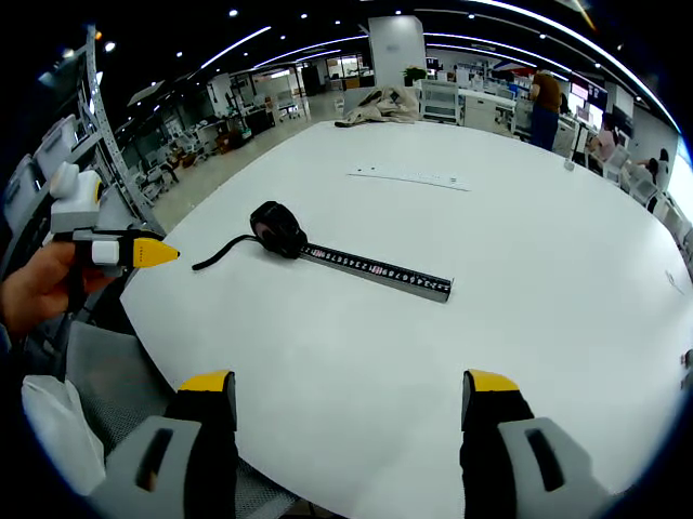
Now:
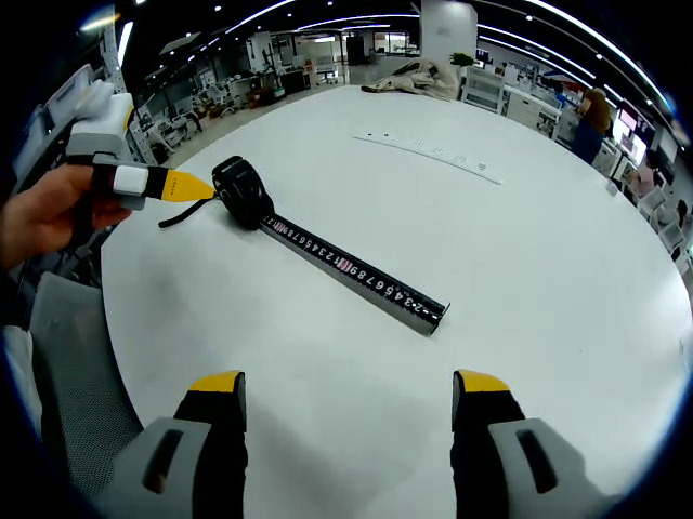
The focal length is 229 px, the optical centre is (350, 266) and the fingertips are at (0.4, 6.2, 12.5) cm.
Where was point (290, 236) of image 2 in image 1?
[329, 258]
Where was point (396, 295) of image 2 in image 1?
[418, 281]
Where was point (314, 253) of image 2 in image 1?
[352, 266]
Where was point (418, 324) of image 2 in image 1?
[435, 296]
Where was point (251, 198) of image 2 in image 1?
[291, 233]
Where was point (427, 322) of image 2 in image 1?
[442, 293]
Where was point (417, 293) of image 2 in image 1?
[431, 277]
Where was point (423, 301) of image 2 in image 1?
[436, 280]
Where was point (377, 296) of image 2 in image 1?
[404, 285]
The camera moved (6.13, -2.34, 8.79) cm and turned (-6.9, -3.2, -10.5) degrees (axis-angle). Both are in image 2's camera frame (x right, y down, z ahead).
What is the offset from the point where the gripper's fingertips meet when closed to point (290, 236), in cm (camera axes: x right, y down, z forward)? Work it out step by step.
In image 1: (329, 258)
Lens distortion: small
Corrected for the turn = (329, 258) rotated by (6.9, 3.2, 10.5) degrees = (346, 228)
Disparity in x = 346 - 290 = 56 px
Pixels from centre = 346 - 350 = -4 px
Depth = (focal length × move right - pixels from centre × move ahead) / disparity = (229 × 6.13 - (-4) × 8.79) / 56 = (1403.77 - (-35.16)) / 56 = 1438.93 / 56 = 25.7 cm
Right of the camera ≈ -6.9 cm
Down from the camera ≈ -3.5 cm
From the fingertips = (right, down, depth) - fingertips = (-6.9, -3.5, 25.7) - (0.4, 6.2, 12.5) = (-7.3, -9.7, 13.2) cm
Between the fingers? no
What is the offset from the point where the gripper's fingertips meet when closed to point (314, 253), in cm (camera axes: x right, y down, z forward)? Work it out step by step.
In image 1: (352, 266)
Lens distortion: small
Corrected for the turn = (352, 266) rotated by (6.9, 3.2, 10.5) degrees = (367, 240)
Disparity in x = 367 - 314 = 53 px
Pixels from centre = 367 - 350 = 17 px
Depth = (focal length × move right - pixels from centre × move ahead) / disparity = (229 × 6.13 - 17 × 8.79) / 53 = (1403.77 - 149.43) / 53 = 1254.34 / 53 = 23.7 cm
Right of the camera = (x - centre x) × depth / focal length = (314 - 350) × 23.7 / 229 = -3.7 cm
Down from the camera = (y - centre y) × depth / focal length = (253 - 266) × 23.7 / 229 = -1.3 cm
From the fingertips = (right, down, depth) - fingertips = (-3.7, -1.3, 23.7) - (0.4, 6.2, 12.5) = (-4.1, -7.5, 11.2) cm
Between the fingers? no
